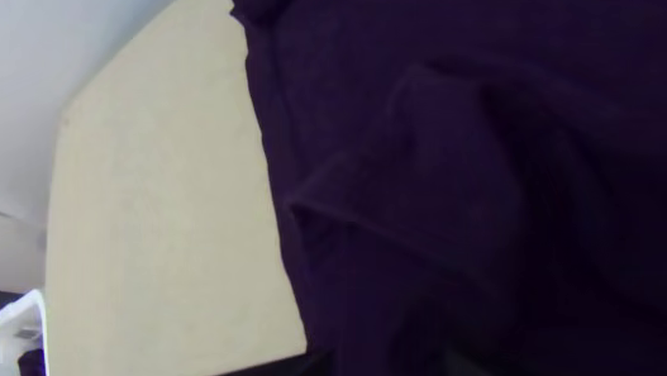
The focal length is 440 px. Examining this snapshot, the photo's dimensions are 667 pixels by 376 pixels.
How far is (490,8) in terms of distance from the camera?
6.95 inches

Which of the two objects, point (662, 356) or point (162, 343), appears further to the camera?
point (162, 343)

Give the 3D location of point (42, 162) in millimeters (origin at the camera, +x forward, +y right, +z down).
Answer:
(555, -442, -54)

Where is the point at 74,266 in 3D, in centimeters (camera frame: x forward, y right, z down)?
(34.2, -23.8, 6.2)

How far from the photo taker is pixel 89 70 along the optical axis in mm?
436

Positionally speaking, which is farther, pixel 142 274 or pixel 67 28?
pixel 67 28

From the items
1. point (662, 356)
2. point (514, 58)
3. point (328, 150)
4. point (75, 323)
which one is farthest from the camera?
point (75, 323)

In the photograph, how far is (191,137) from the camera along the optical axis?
0.28 meters

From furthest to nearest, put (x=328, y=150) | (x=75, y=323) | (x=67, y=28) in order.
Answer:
(x=67, y=28) > (x=75, y=323) > (x=328, y=150)

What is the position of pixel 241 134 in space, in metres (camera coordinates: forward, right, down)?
(0.250, -0.054, -0.032)

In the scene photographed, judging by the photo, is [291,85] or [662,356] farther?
[291,85]

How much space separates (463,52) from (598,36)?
5.8 centimetres

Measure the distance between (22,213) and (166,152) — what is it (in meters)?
0.61

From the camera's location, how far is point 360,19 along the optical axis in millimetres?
211

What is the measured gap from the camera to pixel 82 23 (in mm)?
380

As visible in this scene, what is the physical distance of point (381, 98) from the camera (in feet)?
0.64

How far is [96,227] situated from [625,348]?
0.37m

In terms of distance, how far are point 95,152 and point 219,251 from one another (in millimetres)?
221

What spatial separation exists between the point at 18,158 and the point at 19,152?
16 millimetres

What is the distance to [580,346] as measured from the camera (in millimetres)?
120

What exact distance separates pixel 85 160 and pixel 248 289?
27.1 centimetres

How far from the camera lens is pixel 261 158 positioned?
0.23 meters

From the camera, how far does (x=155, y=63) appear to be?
13.56 inches
